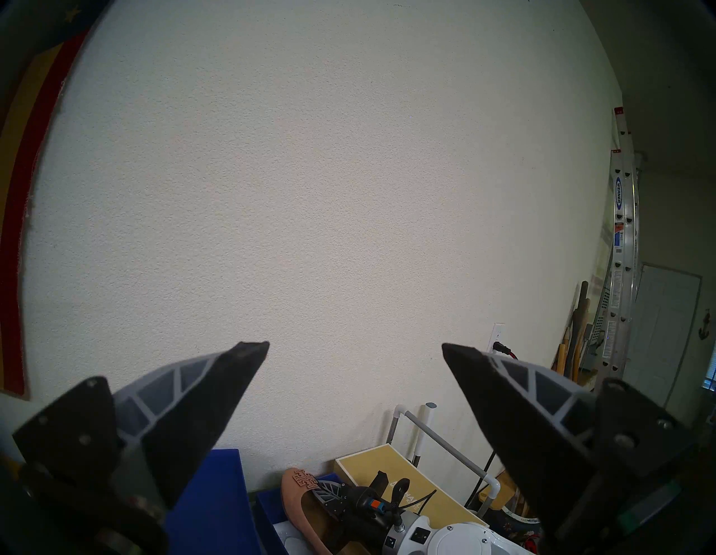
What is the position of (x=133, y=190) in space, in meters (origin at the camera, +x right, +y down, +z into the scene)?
(-0.287, -0.110, 0.308)

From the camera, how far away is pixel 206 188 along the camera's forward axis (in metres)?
0.36

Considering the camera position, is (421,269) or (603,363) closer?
(421,269)

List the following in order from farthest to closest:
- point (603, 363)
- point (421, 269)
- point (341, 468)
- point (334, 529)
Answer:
point (603, 363) > point (421, 269) > point (341, 468) > point (334, 529)

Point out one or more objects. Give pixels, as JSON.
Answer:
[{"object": "gold box", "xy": [391, 476]}]

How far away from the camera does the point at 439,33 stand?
514 mm

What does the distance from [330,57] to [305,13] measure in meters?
0.08

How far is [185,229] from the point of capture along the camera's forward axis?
0.35 m

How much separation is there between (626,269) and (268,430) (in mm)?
1964

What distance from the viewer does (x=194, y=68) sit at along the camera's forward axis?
31.0 cm

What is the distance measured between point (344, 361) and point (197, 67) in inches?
21.92

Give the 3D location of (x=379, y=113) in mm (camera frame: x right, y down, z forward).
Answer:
(42, -299, 480)

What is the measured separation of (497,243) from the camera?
0.79 m

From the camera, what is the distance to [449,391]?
0.81 meters

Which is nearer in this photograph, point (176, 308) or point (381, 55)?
point (176, 308)

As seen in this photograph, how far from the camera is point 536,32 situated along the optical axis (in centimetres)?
72.8

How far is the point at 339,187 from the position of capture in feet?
1.54

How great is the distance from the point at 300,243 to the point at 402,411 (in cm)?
44.0
